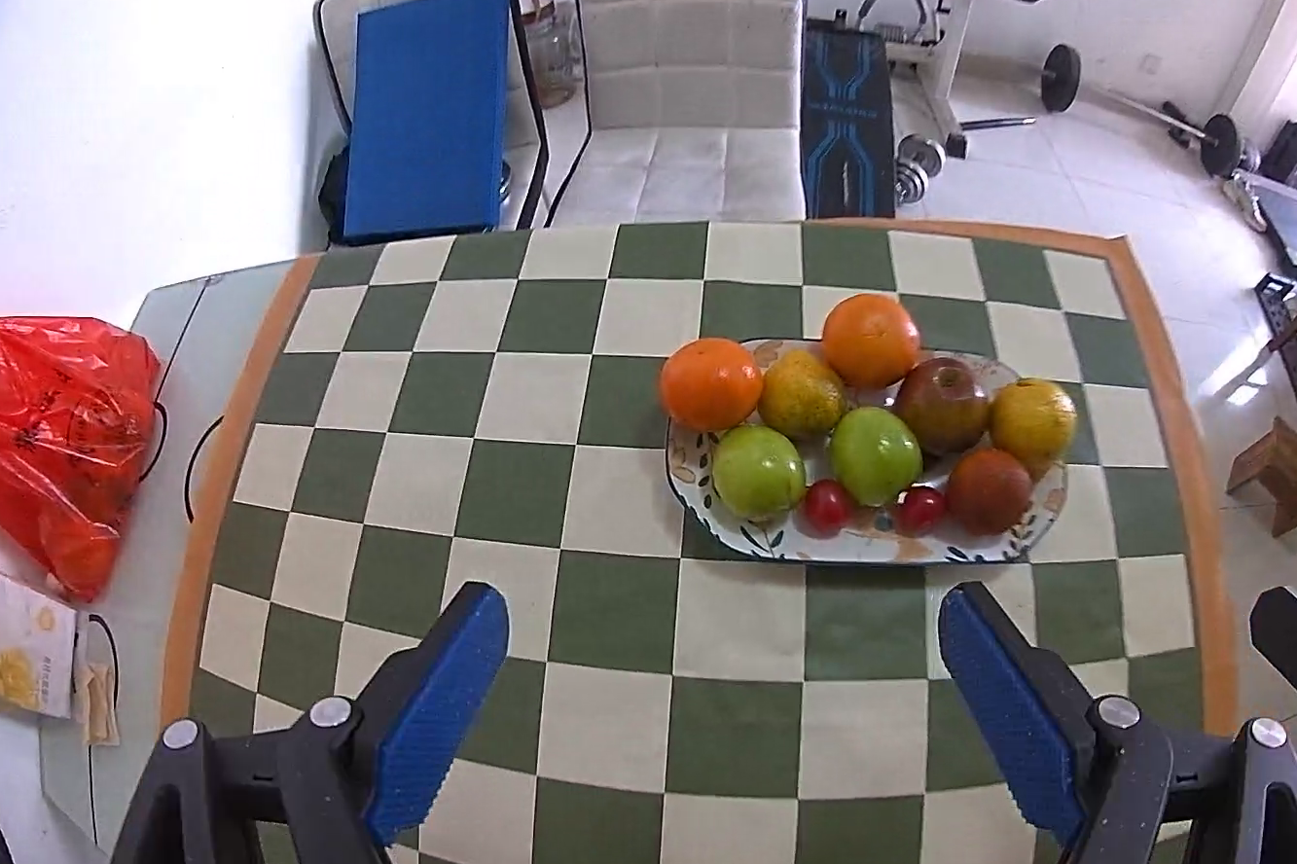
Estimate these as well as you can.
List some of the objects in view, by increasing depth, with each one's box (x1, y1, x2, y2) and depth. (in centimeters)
1. yellow fruit: [989, 378, 1077, 480], 33.6 cm
2. green apple: [712, 424, 807, 520], 33.8 cm
3. green apple: [829, 407, 922, 507], 34.4 cm
4. orange fruit: [659, 338, 764, 432], 34.7 cm
5. dark red apple: [891, 357, 991, 454], 35.2 cm
6. small red fruit: [895, 486, 947, 536], 35.3 cm
7. small red fruit: [803, 479, 854, 537], 35.3 cm
8. yellow fruit: [758, 348, 847, 440], 35.7 cm
9. oval patterned plate: [667, 339, 1066, 565], 36.2 cm
10. orange fruit: [821, 293, 920, 389], 36.2 cm

